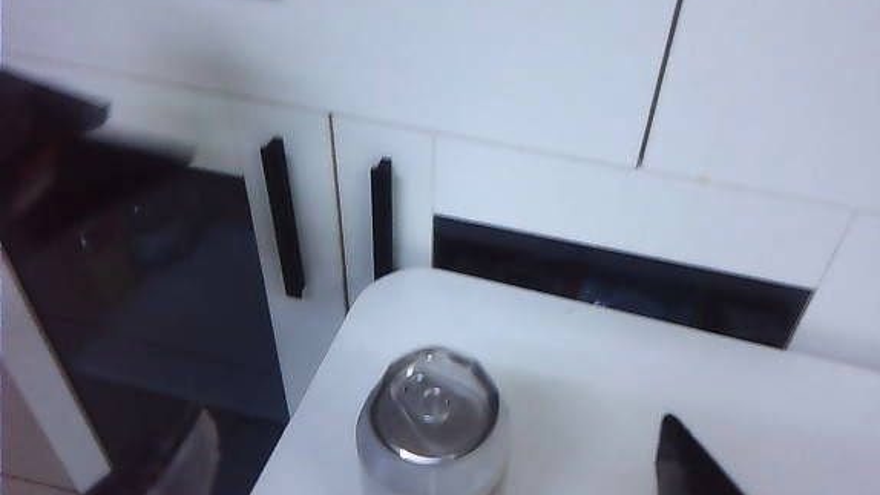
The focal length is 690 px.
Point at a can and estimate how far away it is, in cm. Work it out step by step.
Pixel: (431, 434)
Edges: (356, 434), (506, 434)
Span in pixels = 506 − 356 = 150 px
Real span ≈ 6.0 cm
Depth = focal length × real span ÷ span in pixels = 690 × 6.0 ÷ 150 = 27.6 cm
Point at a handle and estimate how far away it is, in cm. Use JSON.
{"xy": [273, 154], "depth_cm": 46.8}
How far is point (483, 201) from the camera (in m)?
0.470
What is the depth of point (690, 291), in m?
0.481
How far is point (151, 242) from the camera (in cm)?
57.5
